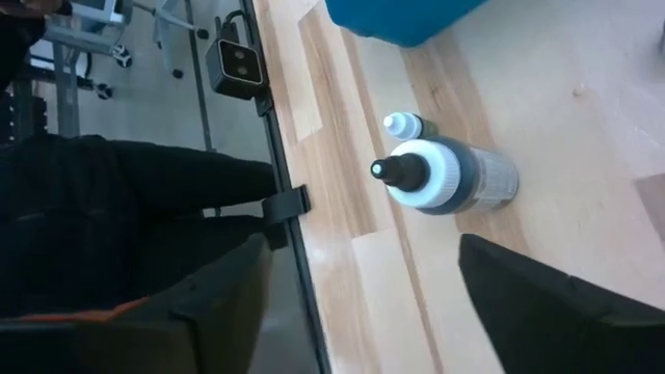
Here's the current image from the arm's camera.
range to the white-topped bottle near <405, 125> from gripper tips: 113 mm
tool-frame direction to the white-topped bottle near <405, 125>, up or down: up
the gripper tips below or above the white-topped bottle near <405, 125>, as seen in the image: below
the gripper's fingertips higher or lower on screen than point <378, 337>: higher
